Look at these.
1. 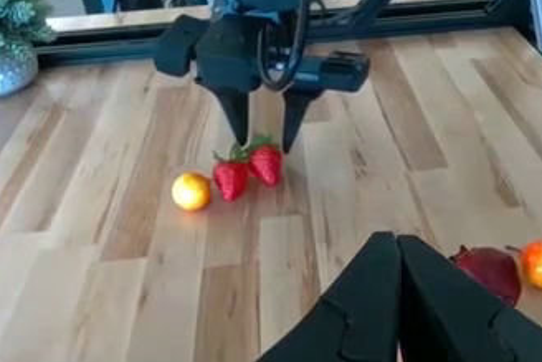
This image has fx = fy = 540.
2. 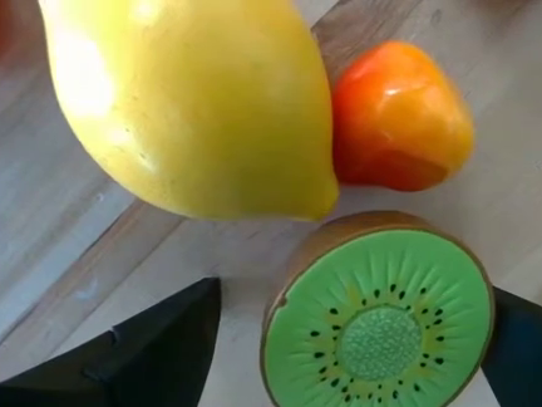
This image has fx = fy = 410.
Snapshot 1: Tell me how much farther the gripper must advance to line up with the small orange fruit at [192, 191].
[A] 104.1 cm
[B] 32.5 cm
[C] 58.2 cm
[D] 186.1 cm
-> B
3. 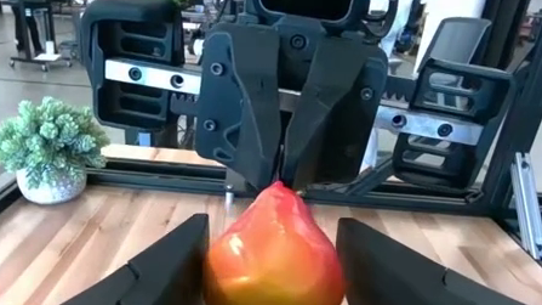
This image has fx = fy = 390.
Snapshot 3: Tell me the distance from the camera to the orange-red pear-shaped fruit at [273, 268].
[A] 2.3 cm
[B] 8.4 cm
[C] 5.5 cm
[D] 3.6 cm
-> B
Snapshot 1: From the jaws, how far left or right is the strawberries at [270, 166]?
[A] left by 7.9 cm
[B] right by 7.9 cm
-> A
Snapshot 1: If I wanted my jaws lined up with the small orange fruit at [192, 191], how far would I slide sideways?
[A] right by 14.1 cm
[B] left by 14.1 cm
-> B
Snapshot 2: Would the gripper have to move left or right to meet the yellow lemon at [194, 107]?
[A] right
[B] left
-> B
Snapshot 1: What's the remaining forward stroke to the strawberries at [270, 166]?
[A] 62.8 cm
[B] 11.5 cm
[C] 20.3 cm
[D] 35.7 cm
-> D
